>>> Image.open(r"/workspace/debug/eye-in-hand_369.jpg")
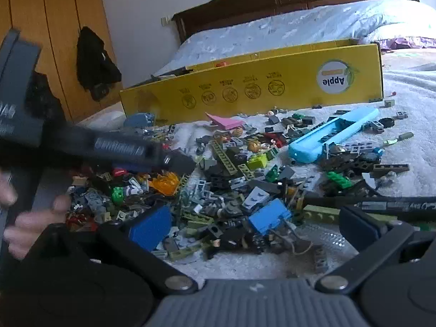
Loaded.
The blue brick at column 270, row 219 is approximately 17 mm in width.
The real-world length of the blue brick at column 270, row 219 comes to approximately 27 mm.
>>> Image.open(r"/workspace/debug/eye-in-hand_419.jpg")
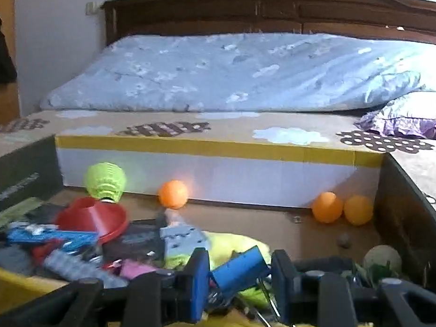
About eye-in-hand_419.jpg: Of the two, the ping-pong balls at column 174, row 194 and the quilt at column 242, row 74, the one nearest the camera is the ping-pong balls.
